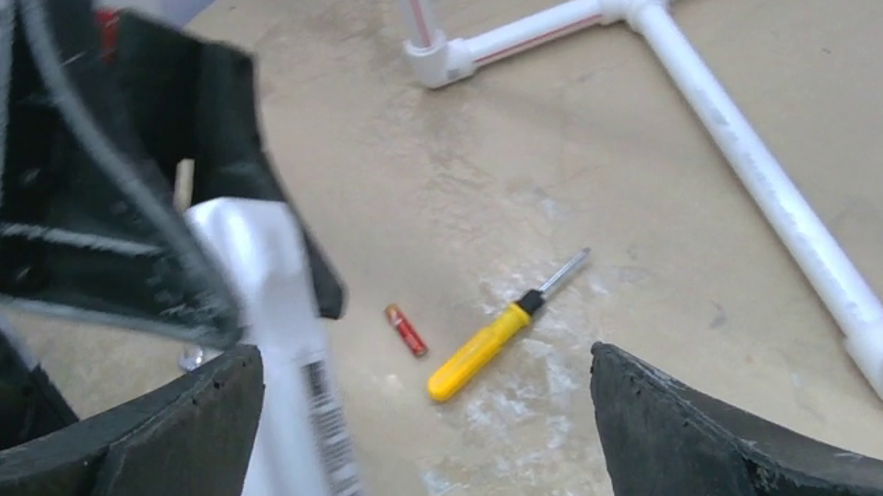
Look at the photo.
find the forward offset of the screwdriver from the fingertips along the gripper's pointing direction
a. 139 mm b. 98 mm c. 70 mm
a.
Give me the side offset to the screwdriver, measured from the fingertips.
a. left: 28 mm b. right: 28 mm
b.
